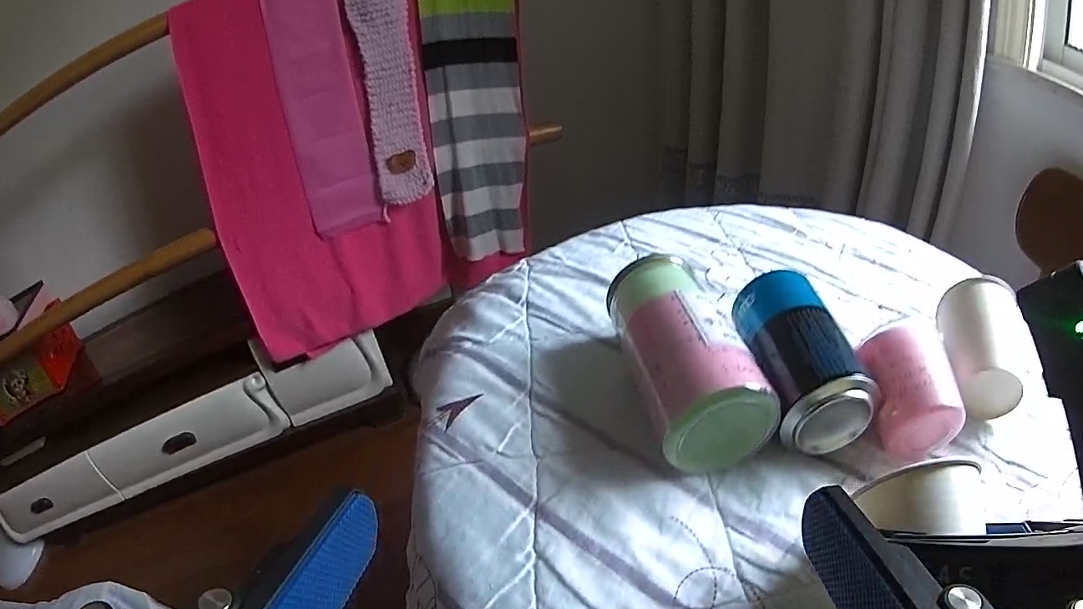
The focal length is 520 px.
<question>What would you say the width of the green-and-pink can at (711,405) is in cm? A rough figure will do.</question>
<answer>6 centimetres</answer>
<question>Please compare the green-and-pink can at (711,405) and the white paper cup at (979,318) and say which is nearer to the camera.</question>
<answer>The green-and-pink can</answer>
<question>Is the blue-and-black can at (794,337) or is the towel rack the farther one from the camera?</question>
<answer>The towel rack</answer>
